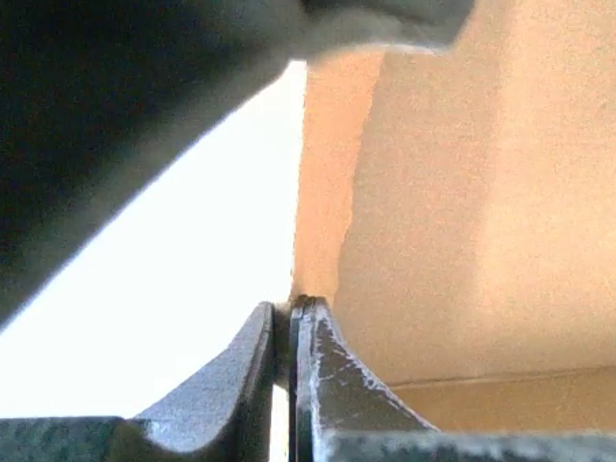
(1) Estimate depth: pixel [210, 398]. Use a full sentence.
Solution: Pixel [210, 398] lies at roughly 87 mm from the camera.
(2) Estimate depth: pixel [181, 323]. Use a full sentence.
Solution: Pixel [181, 323] lies at roughly 223 mm from the camera.
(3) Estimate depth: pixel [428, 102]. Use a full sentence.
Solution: Pixel [428, 102] lies at roughly 188 mm from the camera.
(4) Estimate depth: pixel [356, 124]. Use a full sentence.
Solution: Pixel [356, 124] lies at roughly 187 mm from the camera.
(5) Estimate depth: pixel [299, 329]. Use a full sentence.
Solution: Pixel [299, 329] lies at roughly 131 mm from the camera.
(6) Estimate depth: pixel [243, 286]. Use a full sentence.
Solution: Pixel [243, 286] lies at roughly 221 mm from the camera.
